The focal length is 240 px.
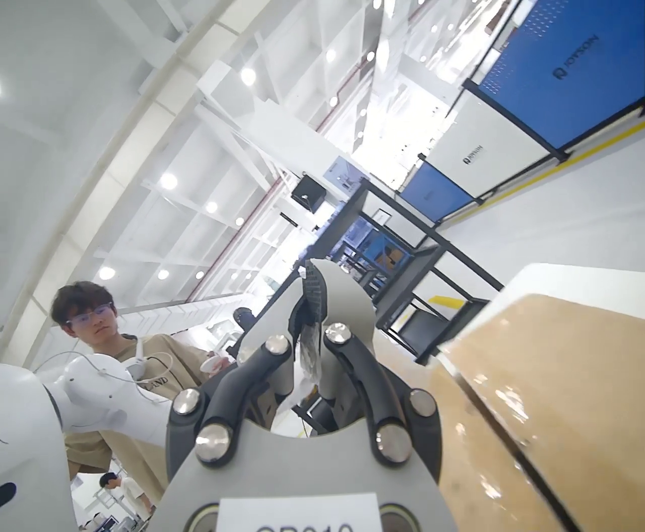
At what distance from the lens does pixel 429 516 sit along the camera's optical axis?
48 millimetres

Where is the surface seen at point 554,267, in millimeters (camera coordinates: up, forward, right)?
(-9, 474, 508)

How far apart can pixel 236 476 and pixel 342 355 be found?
0.138ft

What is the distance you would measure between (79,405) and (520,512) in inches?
25.57

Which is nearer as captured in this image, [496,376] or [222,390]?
[222,390]

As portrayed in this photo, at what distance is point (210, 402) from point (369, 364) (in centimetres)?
4.9

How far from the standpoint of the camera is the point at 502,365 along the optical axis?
0.202 metres

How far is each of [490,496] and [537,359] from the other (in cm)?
10.5

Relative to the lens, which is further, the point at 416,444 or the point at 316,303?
the point at 316,303

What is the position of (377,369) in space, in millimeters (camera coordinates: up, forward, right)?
(-33, 75, 20)

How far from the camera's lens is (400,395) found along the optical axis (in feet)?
0.237

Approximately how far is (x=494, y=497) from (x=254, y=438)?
18.4cm

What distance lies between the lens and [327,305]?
10.0 cm

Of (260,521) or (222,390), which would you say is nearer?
(260,521)

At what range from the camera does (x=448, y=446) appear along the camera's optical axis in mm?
201

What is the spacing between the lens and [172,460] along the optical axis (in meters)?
0.060

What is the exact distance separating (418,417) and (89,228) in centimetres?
409.3

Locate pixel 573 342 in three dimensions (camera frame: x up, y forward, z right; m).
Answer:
(-0.060, 0.167, 0.198)

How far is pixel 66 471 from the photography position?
0.313m

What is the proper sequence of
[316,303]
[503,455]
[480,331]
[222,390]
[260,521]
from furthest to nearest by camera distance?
[480,331]
[503,455]
[316,303]
[222,390]
[260,521]

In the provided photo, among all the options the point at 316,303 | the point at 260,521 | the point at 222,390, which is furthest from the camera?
the point at 316,303

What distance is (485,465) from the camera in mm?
158

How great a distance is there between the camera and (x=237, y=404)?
0.068m
